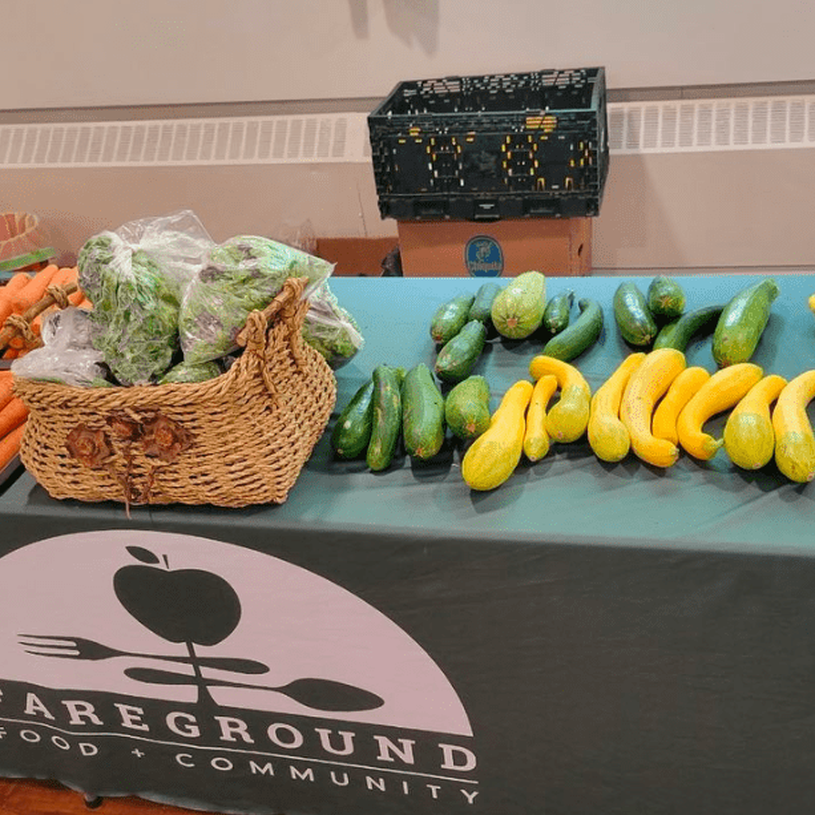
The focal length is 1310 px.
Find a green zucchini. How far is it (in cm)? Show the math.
Pixel: (384, 418)
Edge pixels: (379, 471), (388, 366)
Apparent size = √((388 - 379)² + (471 - 366)²) = 105 px
Real size ≈ 14.4 cm
Distance from the camera = focal length × real size / apparent size = 1310 × 14.4 / 105 = 179.7 cm
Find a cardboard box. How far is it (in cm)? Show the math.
Pixel: (496, 247)
Edge pixels: (400, 249), (589, 246)
Apparent size = √((589 - 400)² + (249 - 246)²) = 189 px
Real size ≈ 48.3 cm
Distance from the camera = focal length × real size / apparent size = 1310 × 48.3 / 189 = 334.8 cm
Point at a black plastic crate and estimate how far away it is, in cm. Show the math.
Pixel: (492, 146)
Edge pixels: (372, 157), (606, 136)
Apparent size = √((606 - 372)² + (157 - 136)²) = 235 px
Real size ≈ 57.2 cm
Distance from the camera = focal length × real size / apparent size = 1310 × 57.2 / 235 = 318.9 cm
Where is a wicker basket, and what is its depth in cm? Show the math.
Pixel: (190, 426)
Edge pixels: (25, 465), (334, 388)
Apparent size = √((334 - 25)² + (465 - 388)²) = 318 px
Real size ≈ 40.3 cm
Distance from the camera = focal length × real size / apparent size = 1310 × 40.3 / 318 = 166.0 cm
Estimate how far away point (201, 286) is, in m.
1.617
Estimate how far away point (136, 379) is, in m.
1.645
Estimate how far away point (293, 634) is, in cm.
179.7
